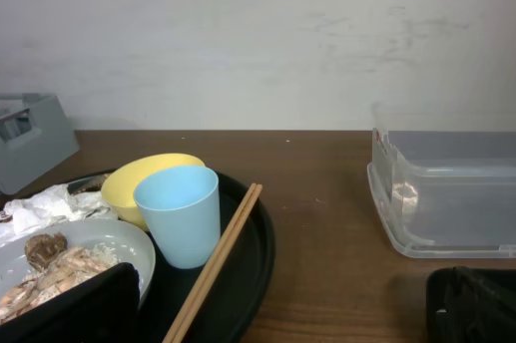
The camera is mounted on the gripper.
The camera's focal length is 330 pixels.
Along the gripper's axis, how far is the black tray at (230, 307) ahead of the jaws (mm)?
133 millimetres
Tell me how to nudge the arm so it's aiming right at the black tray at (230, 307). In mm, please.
Left by 54 millimetres, down by 163 millimetres
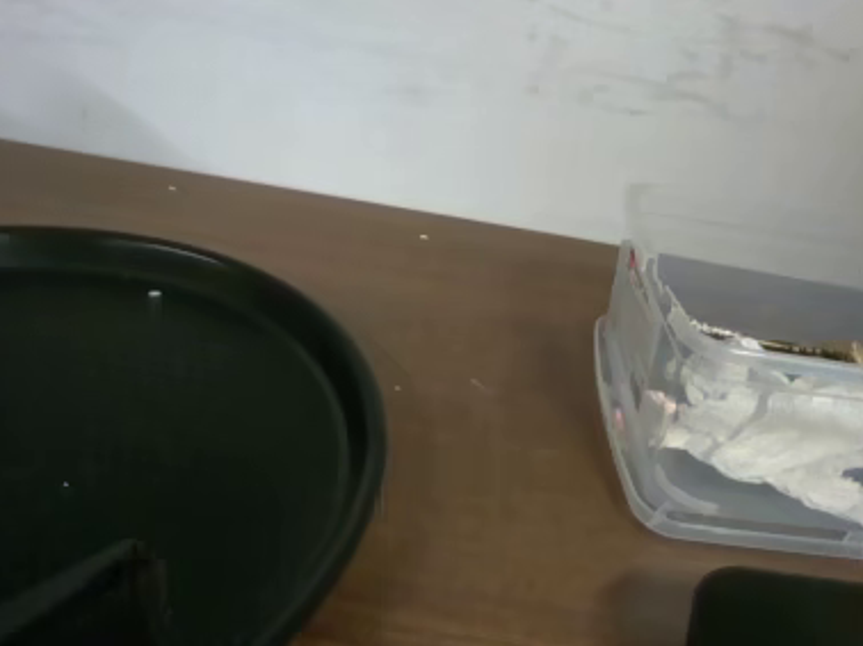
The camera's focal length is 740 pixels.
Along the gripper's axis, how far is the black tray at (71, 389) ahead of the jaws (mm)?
237 millimetres
